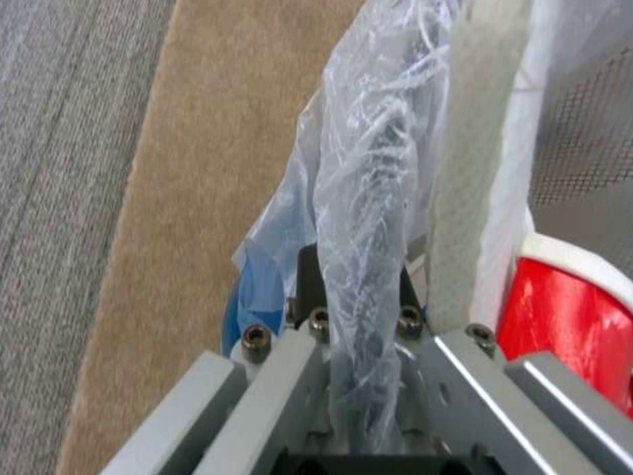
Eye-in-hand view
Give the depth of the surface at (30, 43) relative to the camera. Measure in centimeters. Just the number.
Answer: 42.9
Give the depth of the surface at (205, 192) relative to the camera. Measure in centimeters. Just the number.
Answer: 41.3
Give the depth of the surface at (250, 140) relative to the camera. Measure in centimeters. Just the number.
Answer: 45.1
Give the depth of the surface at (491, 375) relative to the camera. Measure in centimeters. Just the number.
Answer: 7.9
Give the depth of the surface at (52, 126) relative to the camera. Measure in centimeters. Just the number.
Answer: 40.1
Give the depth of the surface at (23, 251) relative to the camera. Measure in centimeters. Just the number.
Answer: 35.2
